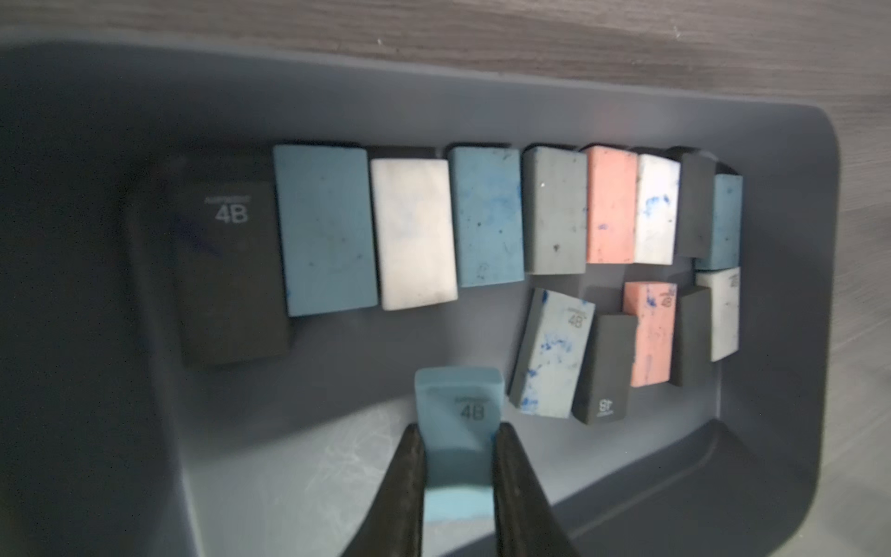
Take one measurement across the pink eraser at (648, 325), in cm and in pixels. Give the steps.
Real size ≈ 4.5 cm
Edge pixels: (646, 385), (650, 282)
Size in the image = √((650 − 646)² + (385 − 282)²) = 103 px
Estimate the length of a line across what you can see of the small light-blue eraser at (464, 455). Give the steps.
Real size ≈ 4.2 cm
Edge pixels: (457, 366), (469, 518)
Size in the image = √((469 − 457)² + (518 − 366)²) = 152 px
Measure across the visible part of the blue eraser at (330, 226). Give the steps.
Real size ≈ 2.5 cm
Edge pixels: (280, 231), (371, 223)
Size in the image = √((371 − 280)² + (231 − 223)²) = 91 px
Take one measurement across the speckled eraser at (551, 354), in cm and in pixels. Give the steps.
Real size ≈ 2.6 cm
Edge pixels: (520, 347), (581, 362)
Size in the image = √((581 − 520)² + (362 − 347)²) = 63 px
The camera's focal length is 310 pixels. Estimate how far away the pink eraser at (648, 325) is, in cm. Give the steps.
Distance = focal length × real size / size in the image = 310 × 4.5 / 103 = 13.5 cm
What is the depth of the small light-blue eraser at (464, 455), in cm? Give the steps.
Distance = focal length × real size / size in the image = 310 × 4.2 / 152 = 8.6 cm
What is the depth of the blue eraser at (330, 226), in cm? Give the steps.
Distance = focal length × real size / size in the image = 310 × 2.5 / 91 = 8.5 cm
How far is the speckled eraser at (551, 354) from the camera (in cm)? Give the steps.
Distance = focal length × real size / size in the image = 310 × 2.6 / 63 = 12.8 cm
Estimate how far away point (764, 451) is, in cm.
16.6
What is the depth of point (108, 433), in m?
0.074
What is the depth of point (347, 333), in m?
0.104
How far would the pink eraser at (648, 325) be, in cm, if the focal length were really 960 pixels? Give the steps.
Distance = focal length × real size / size in the image = 960 × 4.5 / 103 = 41.9 cm
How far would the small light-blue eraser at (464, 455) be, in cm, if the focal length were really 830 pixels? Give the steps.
Distance = focal length × real size / size in the image = 830 × 4.2 / 152 = 22.9 cm
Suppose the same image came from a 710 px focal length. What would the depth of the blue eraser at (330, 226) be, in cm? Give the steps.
Distance = focal length × real size / size in the image = 710 × 2.5 / 91 = 19.5 cm
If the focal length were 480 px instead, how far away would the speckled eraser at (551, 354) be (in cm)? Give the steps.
Distance = focal length × real size / size in the image = 480 × 2.6 / 63 = 19.8 cm
